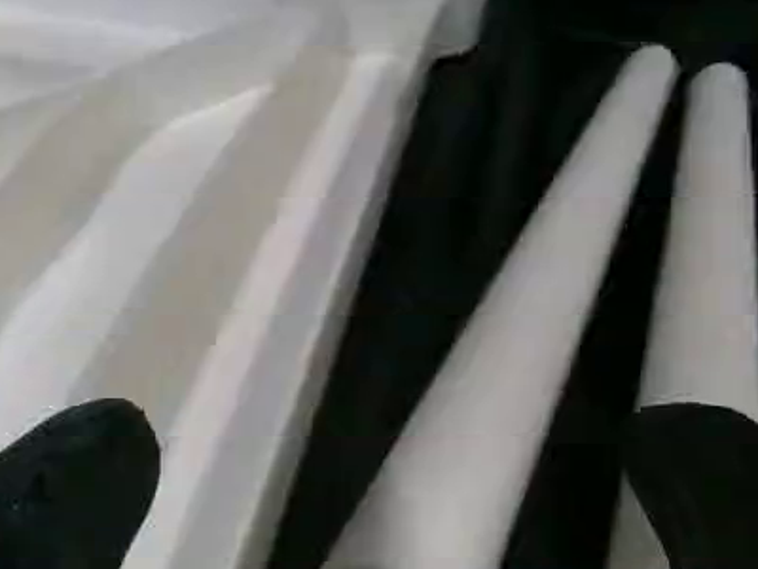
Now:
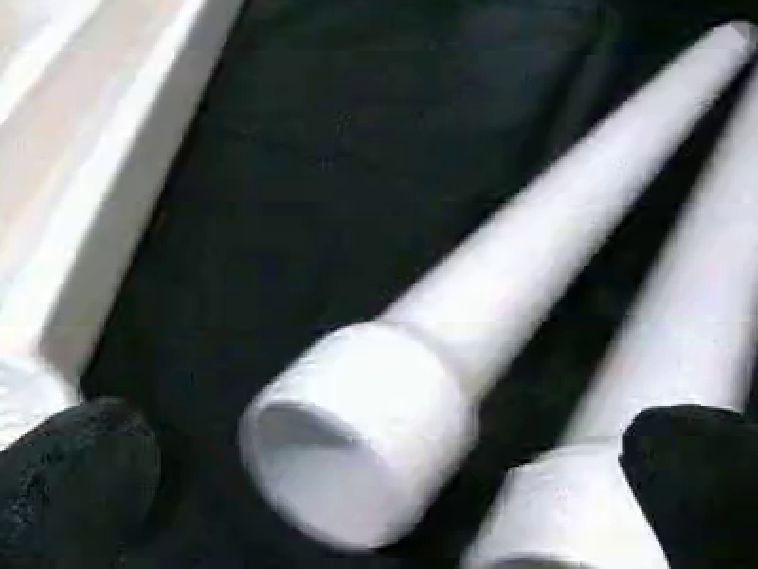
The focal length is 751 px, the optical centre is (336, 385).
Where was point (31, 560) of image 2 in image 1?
on the gripper
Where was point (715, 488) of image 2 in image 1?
on the gripper
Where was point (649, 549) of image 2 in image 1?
out of view
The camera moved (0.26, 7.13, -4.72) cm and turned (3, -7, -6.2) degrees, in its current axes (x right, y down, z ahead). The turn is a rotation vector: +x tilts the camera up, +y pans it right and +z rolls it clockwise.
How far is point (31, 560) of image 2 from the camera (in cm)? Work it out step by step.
In image 1: it moves with the camera, so can't triangulate
Depth ≈ 7.2 cm
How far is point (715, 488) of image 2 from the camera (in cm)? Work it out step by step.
In image 1: it moves with the camera, so can't triangulate
Depth ≈ 8.3 cm
